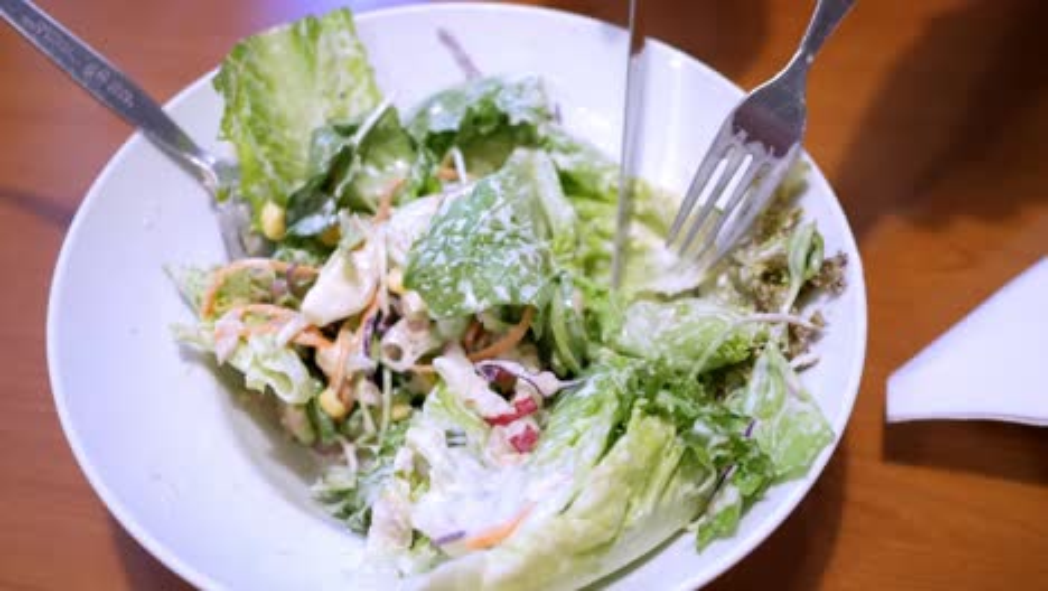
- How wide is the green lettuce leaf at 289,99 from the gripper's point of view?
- 1.9 in
